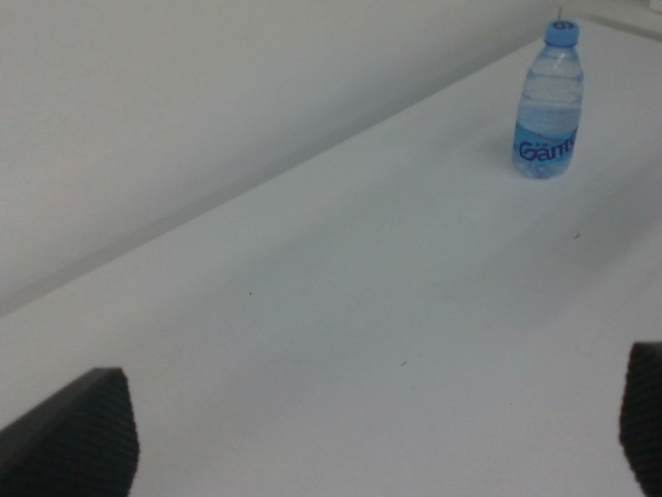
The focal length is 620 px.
<question>For pixel (44, 127) and pixel (425, 124), whose distance to the camera is larger?
a) pixel (44, 127)
b) pixel (425, 124)</question>
<answer>b</answer>
<question>From the camera, how far is pixel (366, 152)?
a) 725 mm
b) 1341 mm</question>
<answer>a</answer>
<question>How much distance separates the camera from pixel (626, 95)?
a) 2245 mm
b) 444 mm
c) 1308 mm
d) 762 mm</question>
<answer>d</answer>
<question>whats closer to the camera pixel (447, 457) or pixel (433, 305)
a) pixel (433, 305)
b) pixel (447, 457)</question>
<answer>b</answer>
<question>What distance separates pixel (222, 108) from the camera?
a) 685 mm
b) 2998 mm
c) 1433 mm</question>
<answer>a</answer>
<question>In the actual world, pixel (447, 457) is how far from pixel (44, 127)?
a) 273 mm
b) 1218 mm
c) 449 mm
d) 740 mm</question>
<answer>c</answer>
